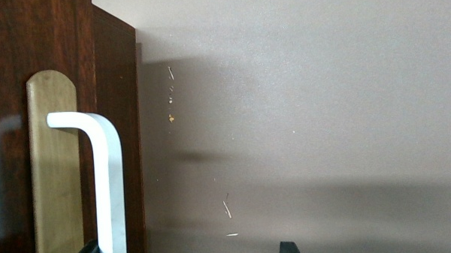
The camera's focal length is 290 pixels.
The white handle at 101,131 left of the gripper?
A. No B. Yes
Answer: B.
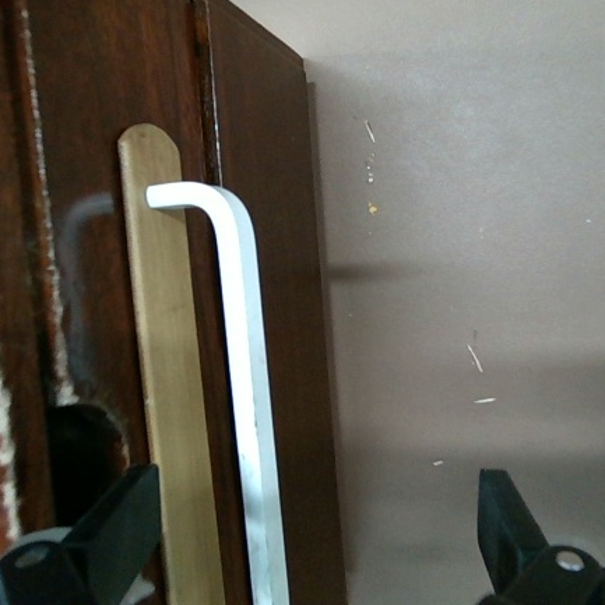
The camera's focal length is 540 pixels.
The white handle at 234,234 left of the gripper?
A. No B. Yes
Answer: B.
